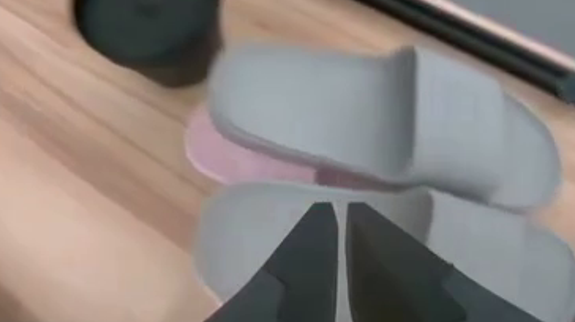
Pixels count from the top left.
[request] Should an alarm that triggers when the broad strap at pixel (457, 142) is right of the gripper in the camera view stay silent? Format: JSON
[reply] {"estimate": "no"}
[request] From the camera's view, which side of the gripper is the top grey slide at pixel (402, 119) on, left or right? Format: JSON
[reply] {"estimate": "right"}
